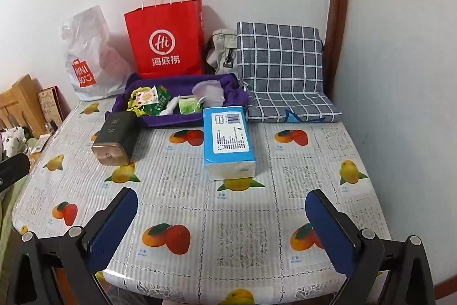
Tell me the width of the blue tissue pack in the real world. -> Roughly 3.4 inches.
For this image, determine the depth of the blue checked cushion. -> Somewhere near 21.1 inches.
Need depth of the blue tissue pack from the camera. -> It's about 13.4 inches away.
